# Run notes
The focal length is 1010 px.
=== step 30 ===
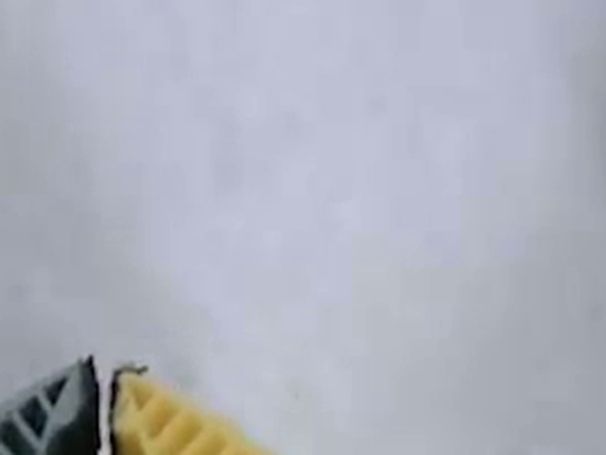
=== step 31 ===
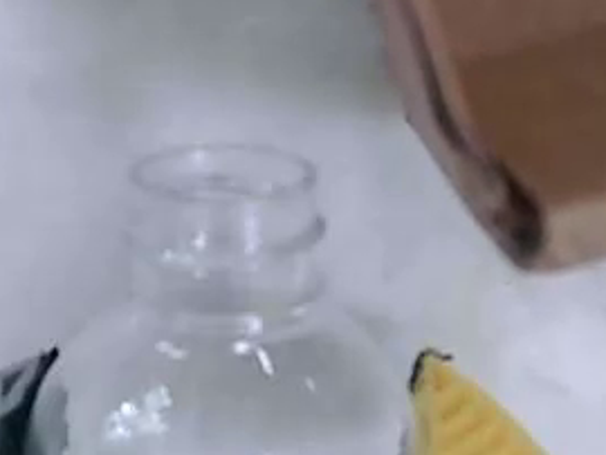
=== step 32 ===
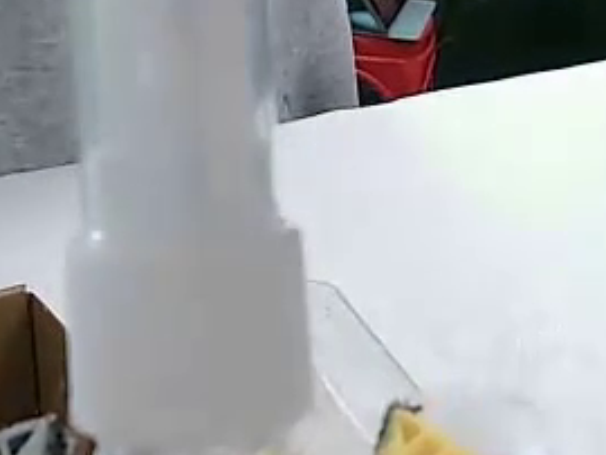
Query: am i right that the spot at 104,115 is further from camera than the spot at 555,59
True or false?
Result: False.
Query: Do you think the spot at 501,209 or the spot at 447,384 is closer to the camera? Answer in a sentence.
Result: That's the spot at 447,384.
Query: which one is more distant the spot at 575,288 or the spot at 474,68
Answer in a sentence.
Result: The spot at 474,68 sits farther back.
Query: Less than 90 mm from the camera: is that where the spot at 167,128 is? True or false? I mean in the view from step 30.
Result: False.
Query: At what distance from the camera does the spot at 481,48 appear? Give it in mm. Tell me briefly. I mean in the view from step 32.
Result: Roughly 1796 mm from the viewpoint.
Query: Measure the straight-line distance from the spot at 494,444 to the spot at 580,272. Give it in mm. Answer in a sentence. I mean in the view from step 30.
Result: It's about 25 mm.
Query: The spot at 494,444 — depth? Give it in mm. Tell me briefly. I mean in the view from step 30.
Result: Looks like 138 mm.
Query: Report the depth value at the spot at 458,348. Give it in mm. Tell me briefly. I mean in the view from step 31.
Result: 130 mm or so.
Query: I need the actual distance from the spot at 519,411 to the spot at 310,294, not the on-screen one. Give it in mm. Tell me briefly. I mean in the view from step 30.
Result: Best guess: 32 mm.
